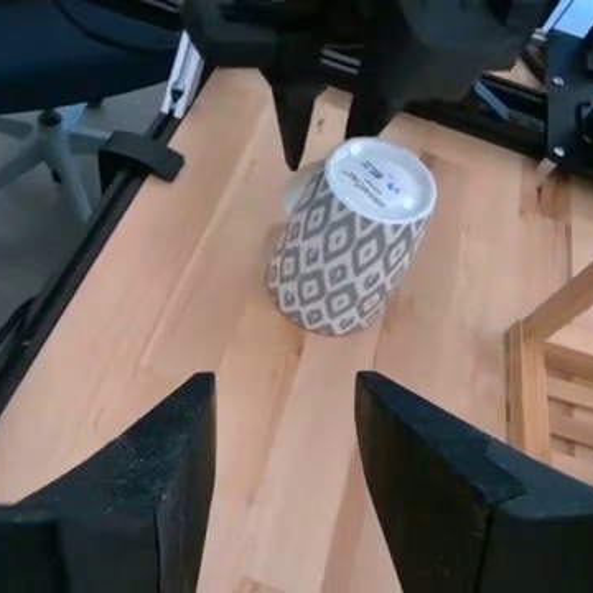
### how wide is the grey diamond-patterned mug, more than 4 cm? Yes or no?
Yes.

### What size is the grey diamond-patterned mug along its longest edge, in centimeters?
12.5 cm.

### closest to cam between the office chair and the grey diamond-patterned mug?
The grey diamond-patterned mug.

